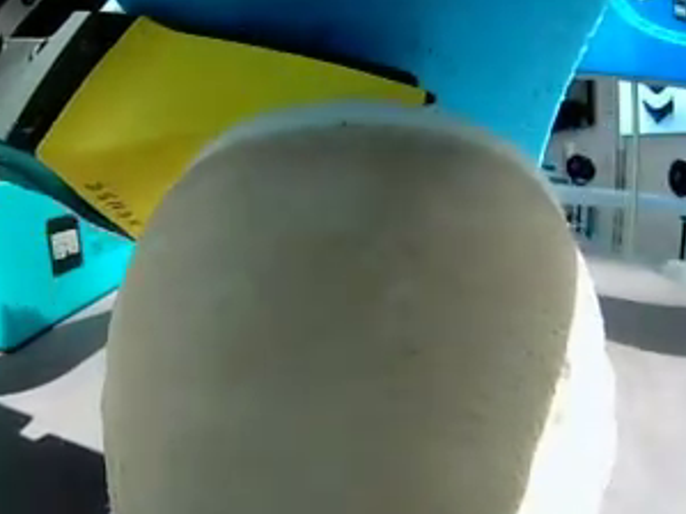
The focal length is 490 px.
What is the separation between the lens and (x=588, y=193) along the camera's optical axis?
7.048ft

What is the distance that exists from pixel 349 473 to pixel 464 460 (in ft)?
0.042

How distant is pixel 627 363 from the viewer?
26.4 cm

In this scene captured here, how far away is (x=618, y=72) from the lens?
123.5 cm

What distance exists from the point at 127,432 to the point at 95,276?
18.97 inches

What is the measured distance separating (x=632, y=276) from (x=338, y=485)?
1.835ft

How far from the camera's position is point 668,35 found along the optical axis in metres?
1.136

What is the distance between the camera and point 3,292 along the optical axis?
0.334 meters

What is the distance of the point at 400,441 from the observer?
0.047 meters

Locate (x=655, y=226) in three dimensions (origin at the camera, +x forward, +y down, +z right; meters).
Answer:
(2.902, -0.313, 2.152)

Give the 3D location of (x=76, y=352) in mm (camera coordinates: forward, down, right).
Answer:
(332, 64, -208)

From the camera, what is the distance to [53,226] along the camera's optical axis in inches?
16.05

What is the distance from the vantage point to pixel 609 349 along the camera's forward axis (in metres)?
0.286

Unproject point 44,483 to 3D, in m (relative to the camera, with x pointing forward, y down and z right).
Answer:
(0.170, 0.092, -0.137)

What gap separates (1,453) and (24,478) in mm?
37

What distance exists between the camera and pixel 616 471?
161 mm

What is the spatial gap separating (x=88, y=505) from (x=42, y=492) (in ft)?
0.097
